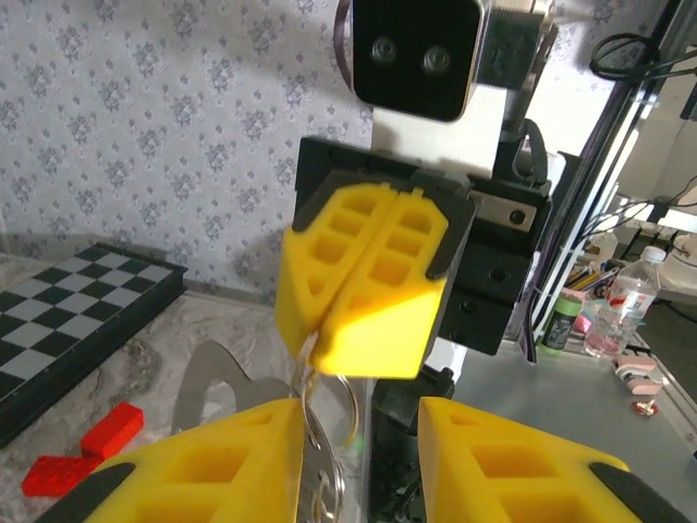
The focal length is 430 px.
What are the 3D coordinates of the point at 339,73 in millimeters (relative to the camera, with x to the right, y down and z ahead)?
(-22, -284, 642)

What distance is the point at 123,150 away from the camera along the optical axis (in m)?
0.716

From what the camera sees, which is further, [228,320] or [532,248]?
[228,320]

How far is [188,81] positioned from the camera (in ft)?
2.162

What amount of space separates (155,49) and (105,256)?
1.132ft

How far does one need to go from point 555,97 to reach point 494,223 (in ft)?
1.878

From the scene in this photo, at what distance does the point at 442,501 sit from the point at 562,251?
723 mm

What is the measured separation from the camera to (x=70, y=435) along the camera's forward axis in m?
0.474

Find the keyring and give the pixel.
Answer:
(351,403)

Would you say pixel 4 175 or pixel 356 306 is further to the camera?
pixel 4 175

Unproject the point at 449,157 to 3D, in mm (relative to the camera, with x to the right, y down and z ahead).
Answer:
(39, -42, 173)

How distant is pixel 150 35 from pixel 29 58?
0.201 m

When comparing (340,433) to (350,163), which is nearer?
(350,163)

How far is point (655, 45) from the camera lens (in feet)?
1.803

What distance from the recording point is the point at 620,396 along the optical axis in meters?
0.727

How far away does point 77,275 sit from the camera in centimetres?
66.1

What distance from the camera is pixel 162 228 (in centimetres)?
77.9

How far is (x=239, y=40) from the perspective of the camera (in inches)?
24.75
